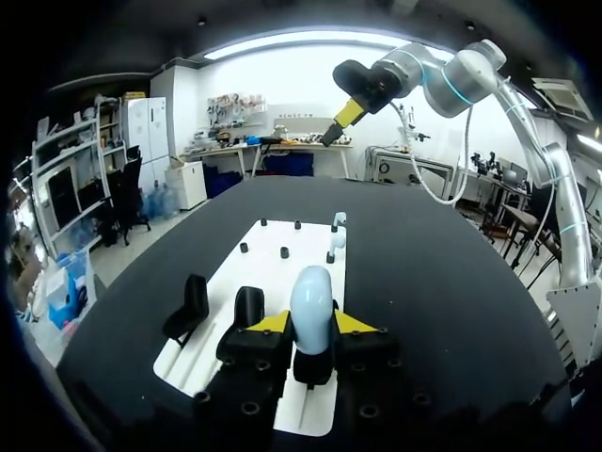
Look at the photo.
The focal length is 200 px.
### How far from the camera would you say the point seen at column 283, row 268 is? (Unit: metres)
~0.24m

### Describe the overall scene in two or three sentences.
A gripper with black and yellow fingers holds a smooth, pale blue object above a white board on a large dark table. The board carries several small black pegs and larger black pieces, and a white and grey robot arm reaches in from the right. Behind the table is a workshop with benches, shelves, tools on the wall and bright ceiling lights.

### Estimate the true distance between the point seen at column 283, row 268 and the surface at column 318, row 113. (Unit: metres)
~3.02m

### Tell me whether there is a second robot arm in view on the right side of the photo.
Yes, there is.

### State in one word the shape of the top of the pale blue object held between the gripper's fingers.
Rounded

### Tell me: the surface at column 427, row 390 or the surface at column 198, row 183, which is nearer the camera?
The surface at column 427, row 390

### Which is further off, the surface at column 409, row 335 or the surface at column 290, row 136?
The surface at column 290, row 136

